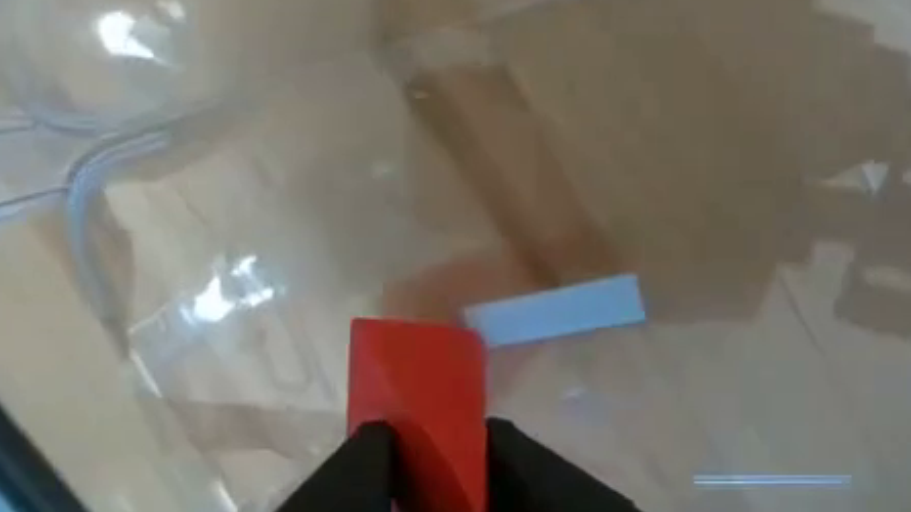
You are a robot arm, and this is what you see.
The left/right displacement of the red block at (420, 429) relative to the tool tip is 0.005m to the left.
